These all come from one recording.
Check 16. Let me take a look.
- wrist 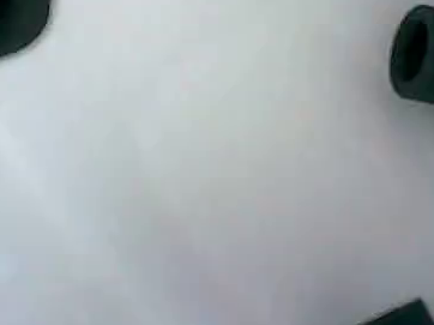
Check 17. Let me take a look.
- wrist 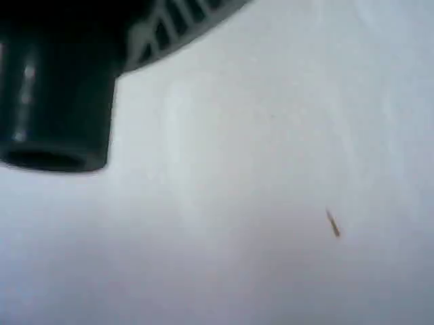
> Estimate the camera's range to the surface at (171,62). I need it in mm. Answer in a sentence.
The camera is 84 mm from the surface at (171,62).
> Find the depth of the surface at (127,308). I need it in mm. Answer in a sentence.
It's 69 mm away.
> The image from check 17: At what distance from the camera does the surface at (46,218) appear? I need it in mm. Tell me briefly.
About 68 mm from the camera.
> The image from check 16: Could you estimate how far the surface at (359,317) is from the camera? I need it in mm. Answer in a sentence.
That's 110 mm.
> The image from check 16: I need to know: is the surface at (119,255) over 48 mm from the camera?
yes
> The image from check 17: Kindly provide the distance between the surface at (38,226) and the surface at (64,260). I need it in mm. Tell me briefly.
About 9 mm apart.
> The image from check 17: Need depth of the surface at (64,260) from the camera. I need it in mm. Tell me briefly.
Close to 68 mm.
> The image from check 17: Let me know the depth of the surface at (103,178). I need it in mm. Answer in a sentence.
It's 73 mm away.
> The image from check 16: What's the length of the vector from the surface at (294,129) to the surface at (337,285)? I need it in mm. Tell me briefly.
~33 mm
